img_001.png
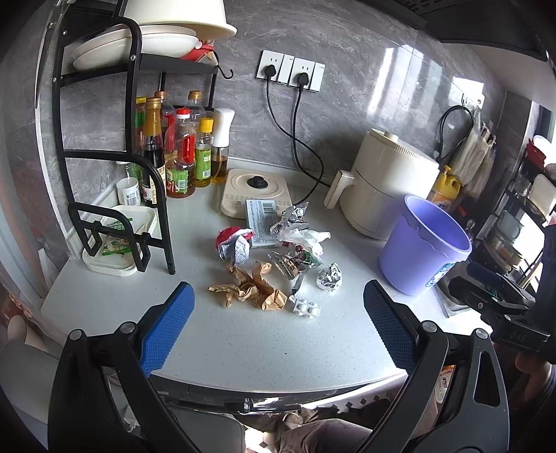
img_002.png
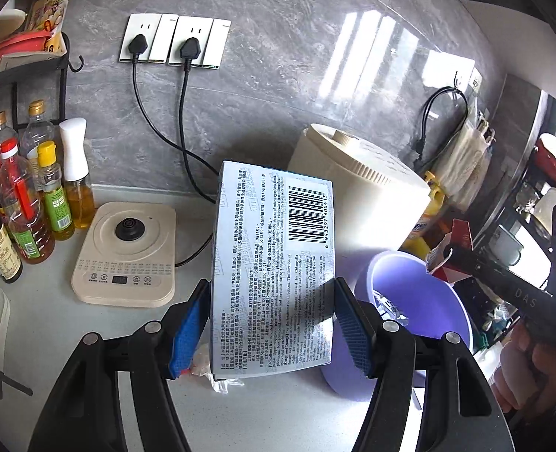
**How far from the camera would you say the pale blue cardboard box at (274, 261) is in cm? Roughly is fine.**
~11 cm

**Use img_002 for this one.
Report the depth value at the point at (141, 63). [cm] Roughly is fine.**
~25 cm

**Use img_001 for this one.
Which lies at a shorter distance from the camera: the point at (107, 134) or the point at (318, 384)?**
the point at (318, 384)

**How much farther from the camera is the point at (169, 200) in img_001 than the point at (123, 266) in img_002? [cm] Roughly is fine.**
20 cm

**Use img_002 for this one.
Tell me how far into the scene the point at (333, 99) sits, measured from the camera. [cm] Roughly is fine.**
~39 cm

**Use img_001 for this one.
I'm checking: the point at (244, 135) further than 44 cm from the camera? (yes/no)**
yes

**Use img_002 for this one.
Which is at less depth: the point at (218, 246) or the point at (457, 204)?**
the point at (218, 246)

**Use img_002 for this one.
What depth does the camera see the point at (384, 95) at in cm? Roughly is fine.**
~39 cm

